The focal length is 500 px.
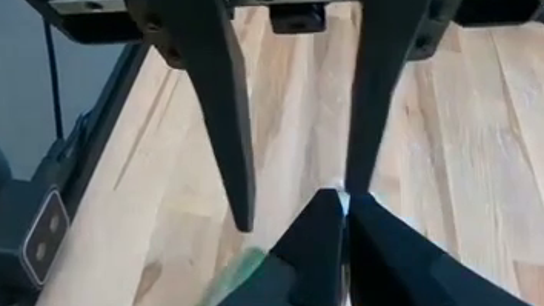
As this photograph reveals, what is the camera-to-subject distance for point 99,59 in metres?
1.422

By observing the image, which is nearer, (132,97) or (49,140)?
(132,97)

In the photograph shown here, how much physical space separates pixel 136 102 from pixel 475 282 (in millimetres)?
366

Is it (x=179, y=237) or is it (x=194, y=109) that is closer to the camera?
(x=179, y=237)

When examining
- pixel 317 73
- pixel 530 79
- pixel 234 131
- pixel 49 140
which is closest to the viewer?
pixel 234 131

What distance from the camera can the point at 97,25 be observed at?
17.9 cm

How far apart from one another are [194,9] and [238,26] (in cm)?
35.1

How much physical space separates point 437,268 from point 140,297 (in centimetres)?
26.7

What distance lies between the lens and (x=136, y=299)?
30.6 cm

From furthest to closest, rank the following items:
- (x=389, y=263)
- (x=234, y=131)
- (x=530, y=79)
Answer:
(x=530, y=79)
(x=234, y=131)
(x=389, y=263)

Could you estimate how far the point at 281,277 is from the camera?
69 millimetres

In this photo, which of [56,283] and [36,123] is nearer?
[56,283]

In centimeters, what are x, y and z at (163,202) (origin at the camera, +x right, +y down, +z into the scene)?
(-7.4, 3.3, 35.0)

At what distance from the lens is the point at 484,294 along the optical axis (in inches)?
2.47

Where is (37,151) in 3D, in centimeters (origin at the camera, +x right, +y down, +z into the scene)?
(-55.9, -0.5, 122.0)

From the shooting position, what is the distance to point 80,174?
0.352 metres

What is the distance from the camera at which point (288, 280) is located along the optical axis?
0.222 feet

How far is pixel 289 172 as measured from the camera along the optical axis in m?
0.385

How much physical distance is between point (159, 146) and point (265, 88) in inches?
4.39

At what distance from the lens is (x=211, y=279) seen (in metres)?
0.322

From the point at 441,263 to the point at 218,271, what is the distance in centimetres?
26.7

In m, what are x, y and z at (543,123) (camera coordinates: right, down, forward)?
(0.270, -0.029, 0.479)

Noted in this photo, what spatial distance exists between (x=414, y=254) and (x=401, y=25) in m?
0.087
